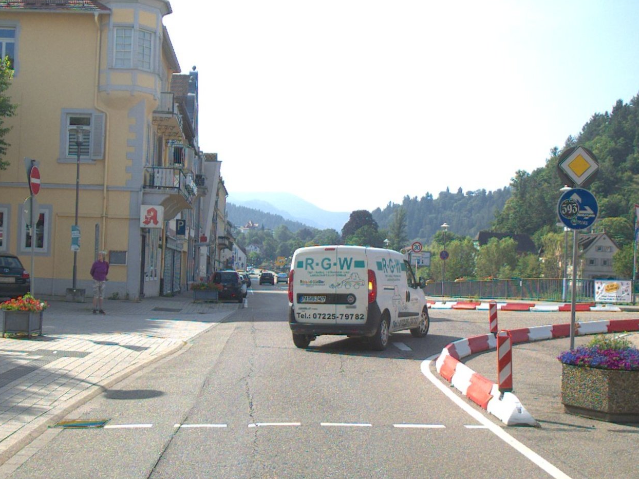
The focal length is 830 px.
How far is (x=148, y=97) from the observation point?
31256 millimetres

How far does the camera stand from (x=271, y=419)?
8.15m

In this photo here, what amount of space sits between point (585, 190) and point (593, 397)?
169 inches

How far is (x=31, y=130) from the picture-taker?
31.2m

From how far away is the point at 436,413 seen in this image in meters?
8.73

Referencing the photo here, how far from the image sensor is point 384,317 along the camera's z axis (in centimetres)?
1532

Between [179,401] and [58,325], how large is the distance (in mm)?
11027

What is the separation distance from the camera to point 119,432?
24.5 feet

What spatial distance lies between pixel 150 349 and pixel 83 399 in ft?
17.5

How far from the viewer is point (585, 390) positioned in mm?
8952

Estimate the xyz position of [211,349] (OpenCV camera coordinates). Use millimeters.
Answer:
(-1944, 1902, 14870)

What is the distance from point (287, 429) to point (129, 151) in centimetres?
2493

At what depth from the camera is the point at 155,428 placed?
7.59 meters

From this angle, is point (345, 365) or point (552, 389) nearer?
point (552, 389)

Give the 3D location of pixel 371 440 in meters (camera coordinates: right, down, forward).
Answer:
(0.45, 1.67, 7.23)

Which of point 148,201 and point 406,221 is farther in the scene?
point 406,221

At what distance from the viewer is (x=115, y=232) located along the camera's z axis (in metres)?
31.0

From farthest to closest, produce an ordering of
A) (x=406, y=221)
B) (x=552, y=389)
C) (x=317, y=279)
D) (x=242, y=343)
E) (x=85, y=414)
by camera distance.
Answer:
(x=406, y=221) > (x=242, y=343) > (x=317, y=279) > (x=552, y=389) > (x=85, y=414)

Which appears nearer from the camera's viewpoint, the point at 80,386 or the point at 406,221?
the point at 80,386

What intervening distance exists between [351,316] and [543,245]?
6183 millimetres

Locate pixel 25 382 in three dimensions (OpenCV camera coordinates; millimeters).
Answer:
(-3565, 1657, 9859)

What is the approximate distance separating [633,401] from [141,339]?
10.4 metres

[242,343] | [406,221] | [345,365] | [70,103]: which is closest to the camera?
[345,365]
